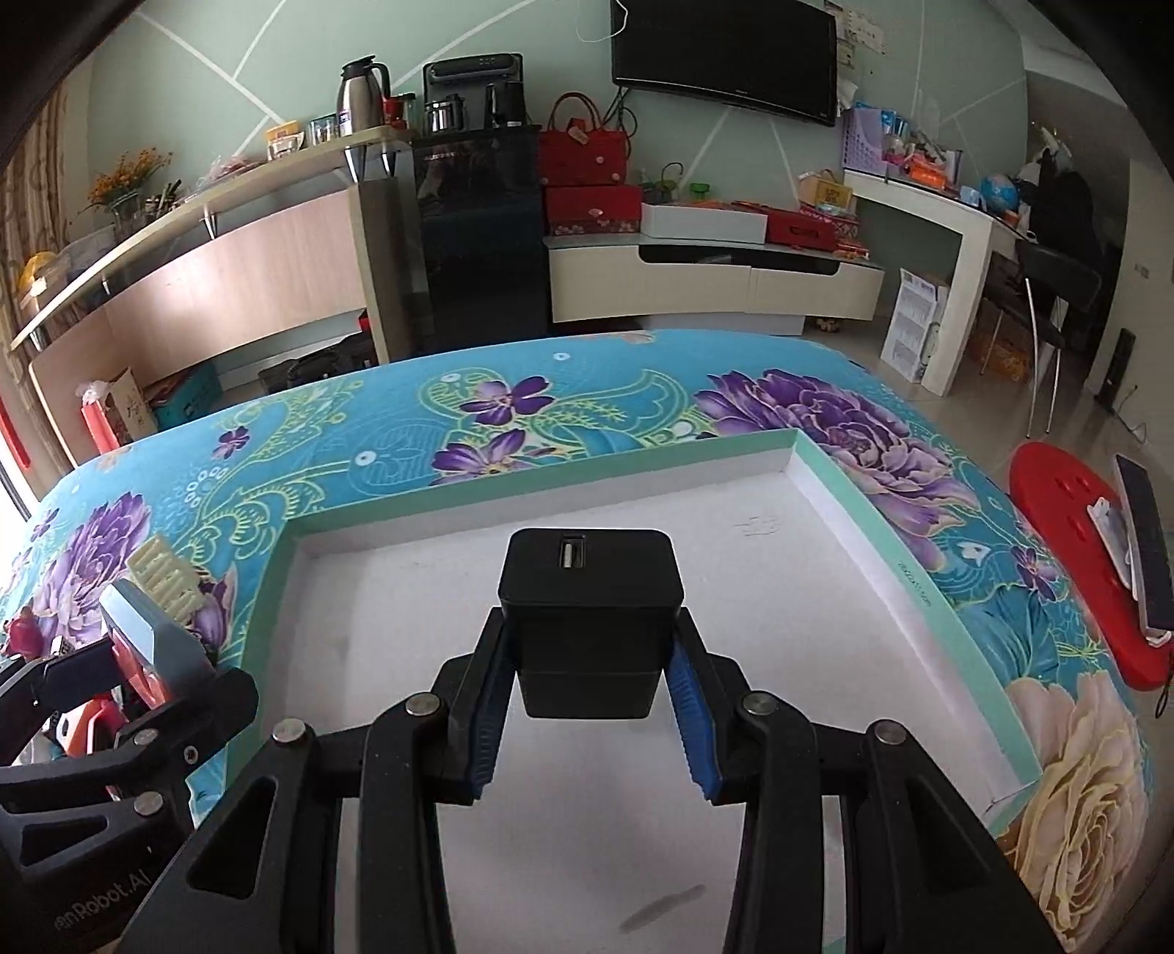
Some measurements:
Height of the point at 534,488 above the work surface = 2.0 cm.
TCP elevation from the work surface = 5.9 cm.
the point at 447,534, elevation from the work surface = 0.0 cm.
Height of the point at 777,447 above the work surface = 2.1 cm.
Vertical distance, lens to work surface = 17.8 cm.
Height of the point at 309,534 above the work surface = 2.0 cm.
